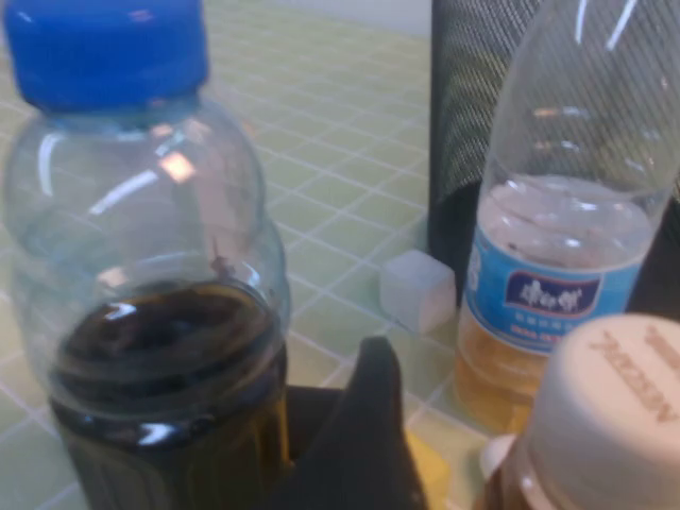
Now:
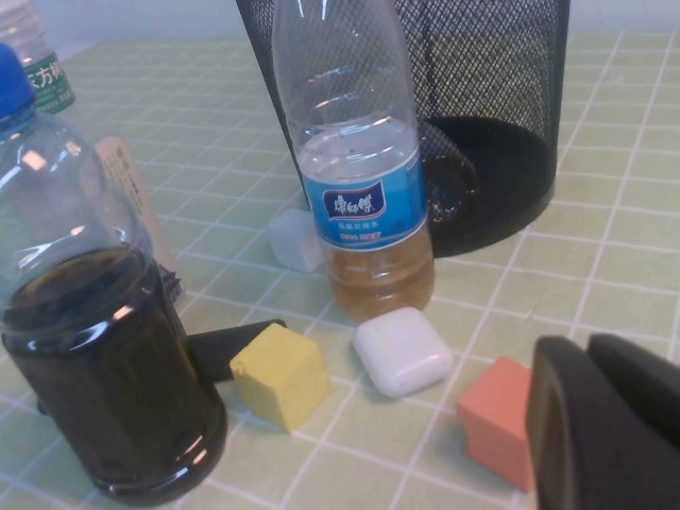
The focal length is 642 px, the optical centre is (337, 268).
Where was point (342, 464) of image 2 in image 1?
out of view
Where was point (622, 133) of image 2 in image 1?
out of view
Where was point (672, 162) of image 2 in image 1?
out of view
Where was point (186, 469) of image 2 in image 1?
out of view
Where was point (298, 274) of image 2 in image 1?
[402, 329]
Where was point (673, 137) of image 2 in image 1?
out of view
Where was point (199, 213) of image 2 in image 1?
[290, 217]
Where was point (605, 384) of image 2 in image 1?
on the gripper
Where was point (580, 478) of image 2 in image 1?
on the gripper
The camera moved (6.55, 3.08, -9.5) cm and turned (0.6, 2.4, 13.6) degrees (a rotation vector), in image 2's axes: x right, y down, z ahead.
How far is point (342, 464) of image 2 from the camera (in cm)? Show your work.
In image 1: out of view, so can't triangulate
Estimated depth ≈ 36.5 cm
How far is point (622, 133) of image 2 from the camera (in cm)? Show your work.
In image 1: out of view, so can't triangulate
Estimated depth ≈ 60.2 cm
